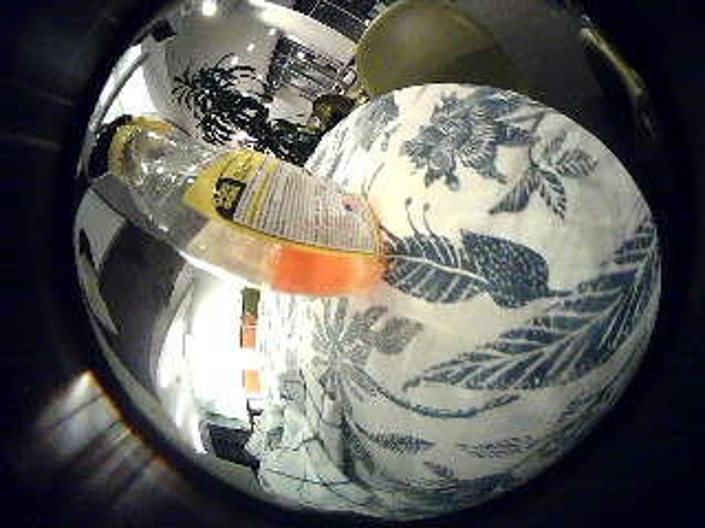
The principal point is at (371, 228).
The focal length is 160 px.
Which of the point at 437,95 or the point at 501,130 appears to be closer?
the point at 501,130

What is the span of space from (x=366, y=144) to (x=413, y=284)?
148 mm

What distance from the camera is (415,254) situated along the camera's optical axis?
82 millimetres

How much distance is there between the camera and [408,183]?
0.331 ft

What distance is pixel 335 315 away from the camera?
0.119m

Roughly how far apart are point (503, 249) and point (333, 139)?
1.056 feet

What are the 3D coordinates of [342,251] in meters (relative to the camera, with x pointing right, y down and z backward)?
(-0.016, 0.014, -0.077)

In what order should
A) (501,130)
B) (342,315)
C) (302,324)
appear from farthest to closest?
1. (302,324)
2. (342,315)
3. (501,130)

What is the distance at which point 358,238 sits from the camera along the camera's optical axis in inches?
3.40

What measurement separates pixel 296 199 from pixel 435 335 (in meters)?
0.090

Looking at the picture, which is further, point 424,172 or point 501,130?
point 424,172

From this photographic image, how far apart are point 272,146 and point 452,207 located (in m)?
1.895

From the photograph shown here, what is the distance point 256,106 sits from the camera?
1043mm

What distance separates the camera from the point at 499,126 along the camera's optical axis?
0.061 metres

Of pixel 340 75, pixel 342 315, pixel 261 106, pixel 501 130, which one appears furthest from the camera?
pixel 340 75

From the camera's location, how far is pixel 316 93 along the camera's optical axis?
3470 millimetres

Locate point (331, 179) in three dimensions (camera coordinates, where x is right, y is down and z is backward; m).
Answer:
(-0.062, -0.059, -0.221)

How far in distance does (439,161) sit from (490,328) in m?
0.083

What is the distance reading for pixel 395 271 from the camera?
0.290 feet

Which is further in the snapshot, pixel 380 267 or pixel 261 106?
pixel 261 106

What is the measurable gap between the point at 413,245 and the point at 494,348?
59 mm

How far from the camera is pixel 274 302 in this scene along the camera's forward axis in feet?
1.041

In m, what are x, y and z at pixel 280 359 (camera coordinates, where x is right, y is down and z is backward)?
(-0.167, 0.242, -0.207)
